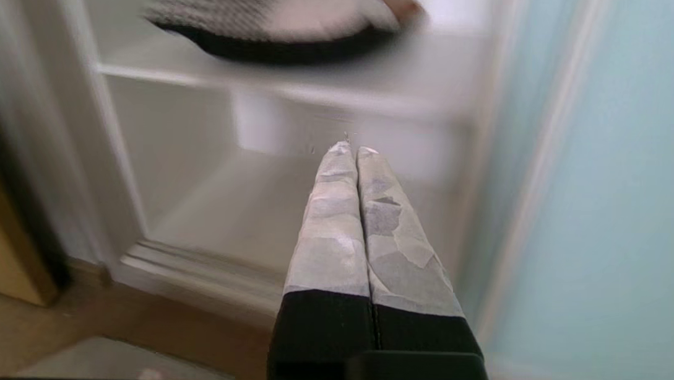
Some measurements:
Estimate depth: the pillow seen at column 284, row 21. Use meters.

0.616 meters

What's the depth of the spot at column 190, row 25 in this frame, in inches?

26.4 inches

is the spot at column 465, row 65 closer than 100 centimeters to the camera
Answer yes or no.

Yes

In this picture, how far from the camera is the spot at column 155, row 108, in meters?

0.899 meters

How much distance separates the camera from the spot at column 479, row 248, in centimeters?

63.6 centimeters

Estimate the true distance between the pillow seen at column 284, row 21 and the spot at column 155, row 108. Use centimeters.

44.6 centimeters

